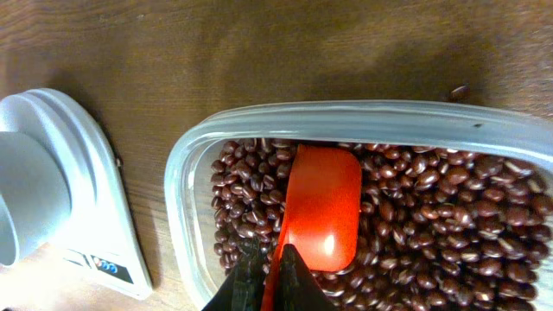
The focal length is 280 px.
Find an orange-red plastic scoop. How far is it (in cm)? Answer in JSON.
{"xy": [323, 191], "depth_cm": 10.8}
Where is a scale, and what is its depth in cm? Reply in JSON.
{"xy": [41, 113], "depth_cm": 23.5}
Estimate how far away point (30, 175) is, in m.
0.216
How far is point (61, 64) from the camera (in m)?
0.266
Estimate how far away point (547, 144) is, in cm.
6.8
